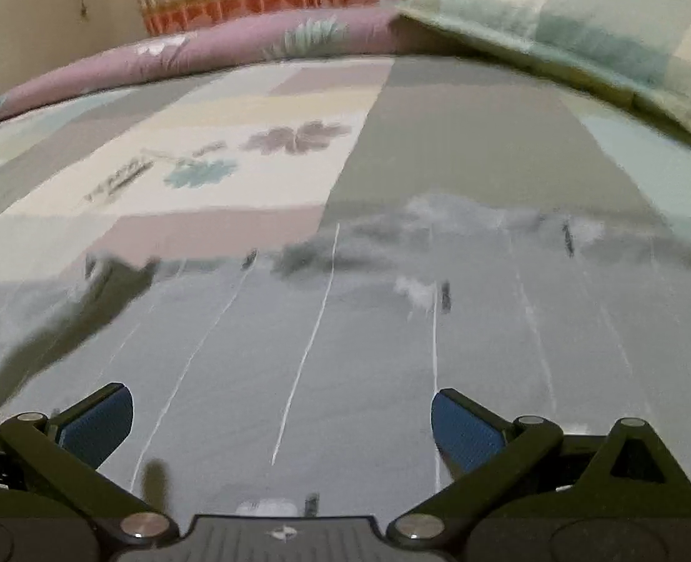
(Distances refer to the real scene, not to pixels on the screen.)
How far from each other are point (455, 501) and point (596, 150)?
15.81 inches

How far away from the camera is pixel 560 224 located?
0.800 feet

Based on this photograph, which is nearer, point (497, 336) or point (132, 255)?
point (497, 336)

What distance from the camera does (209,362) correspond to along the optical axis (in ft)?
0.625

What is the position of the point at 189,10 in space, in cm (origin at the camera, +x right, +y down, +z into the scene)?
(-85.4, -157.7, 225.0)

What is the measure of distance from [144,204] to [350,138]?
203mm

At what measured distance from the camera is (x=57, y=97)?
1013 millimetres

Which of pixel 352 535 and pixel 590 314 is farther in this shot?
pixel 590 314

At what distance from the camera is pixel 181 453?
15.3 centimetres

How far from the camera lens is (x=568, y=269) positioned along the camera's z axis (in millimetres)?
221

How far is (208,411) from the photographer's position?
0.555 feet

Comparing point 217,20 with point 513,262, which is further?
point 217,20

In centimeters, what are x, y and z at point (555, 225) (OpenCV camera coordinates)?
(12.0, -3.1, 24.4)

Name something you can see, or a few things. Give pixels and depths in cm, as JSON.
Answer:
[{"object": "grey garment", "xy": [363, 329], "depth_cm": 20.1}]

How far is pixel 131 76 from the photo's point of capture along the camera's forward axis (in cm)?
95.2

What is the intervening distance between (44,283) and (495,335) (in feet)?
0.887

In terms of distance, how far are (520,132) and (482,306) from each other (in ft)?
0.922

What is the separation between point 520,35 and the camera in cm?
59.9
